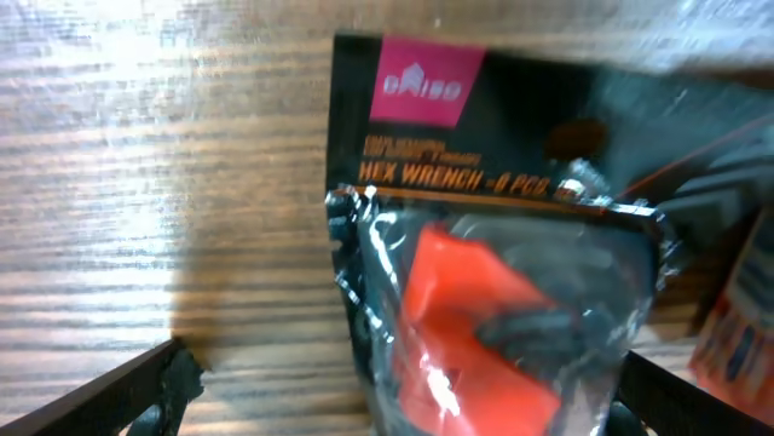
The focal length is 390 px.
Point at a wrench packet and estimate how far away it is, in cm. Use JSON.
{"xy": [448, 104], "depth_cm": 6.9}
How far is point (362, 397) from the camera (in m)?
0.107
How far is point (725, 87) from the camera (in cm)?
7.2
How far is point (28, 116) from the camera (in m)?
0.069
